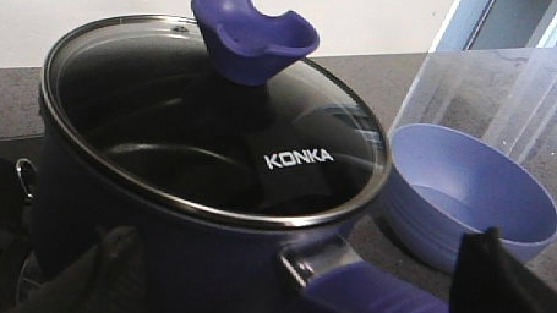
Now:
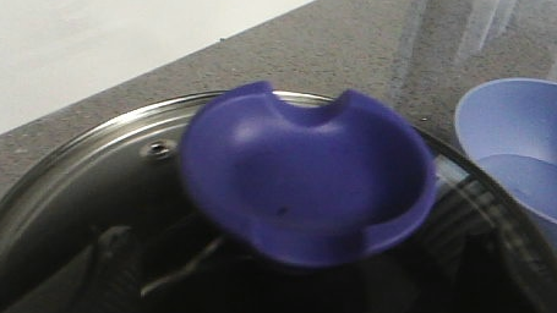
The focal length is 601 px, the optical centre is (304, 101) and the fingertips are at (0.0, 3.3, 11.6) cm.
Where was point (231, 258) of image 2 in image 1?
[207, 74]
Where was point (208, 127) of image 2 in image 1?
out of view
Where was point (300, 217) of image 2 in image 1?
[240, 43]
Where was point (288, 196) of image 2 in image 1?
[239, 36]
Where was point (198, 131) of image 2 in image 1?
out of view
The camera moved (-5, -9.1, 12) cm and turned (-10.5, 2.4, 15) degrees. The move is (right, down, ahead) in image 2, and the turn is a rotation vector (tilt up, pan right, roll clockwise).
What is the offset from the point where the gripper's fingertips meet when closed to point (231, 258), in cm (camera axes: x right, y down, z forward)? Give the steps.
Same point in image 1: (207, 74)
Lens distortion: small
With the camera's turn undone = (207, 74) rotated by (10.5, -2.4, -15) degrees = (160, -7)
Parallax in y = -7 − 258 = -265 px
Pixels from centre = -7 − 101 = -108 px
Depth = (focal length × move down − pixels from centre × move ahead) ÷ parallax = (601 × (-9.1) − (-108) × 12) ÷ (-265) = (-5469.1 − (-1296)) ÷ (-265) = -4173.1 ÷ (-265) = 15.7 cm
Right of the camera = (x − centre x) × depth ÷ focal length = (231 − 304) × 15.7 ÷ 601 = -1.9 cm
Down from the camera = (y − centre y) × depth ÷ focal length = (258 − 101) × 15.7 ÷ 601 = 4.1 cm
From the fingertips = (right, down, depth) − fingertips = (-1.9, 4.1, 15.7) − (0.0, 3.3, 11.6) = (-1.9, 0.8, 4.1) cm
Between the fingers? no
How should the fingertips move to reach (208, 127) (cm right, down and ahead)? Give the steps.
Same point in image 1: out of view, so can't triangulate
Estimated depth ≈ 15.0 cm
Right of the camera = (x − centre x) × depth ÷ focal length = (208 − 304) × 15.0 ÷ 601 = -2.4 cm
Down from the camera = (y − centre y) × depth ÷ focal length = (127 − 101) × 15.0 ÷ 601 = 0.6 cm
From the fingertips = (right, down, depth) − fingertips = (-2.4, 0.6, 15.0) − (0.0, 3.3, 11.6) = (-2.4, -2.7, 3.4) cm
Between the fingers? no
